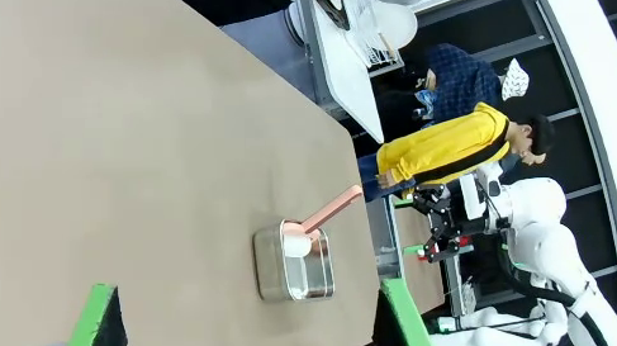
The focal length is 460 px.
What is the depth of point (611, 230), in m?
3.37
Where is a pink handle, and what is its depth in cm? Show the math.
Pixel: (333, 208)
Edges: (303, 230), (361, 187)
Apparent span = √((361 − 303)² + (230 − 187)²) = 72 px
Actual span ≈ 11.5 cm
Distance = focal length × actual span / apparent span = 460 × 11.5 / 72 = 73.5 cm
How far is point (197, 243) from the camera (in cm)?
56.9
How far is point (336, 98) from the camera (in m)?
1.39
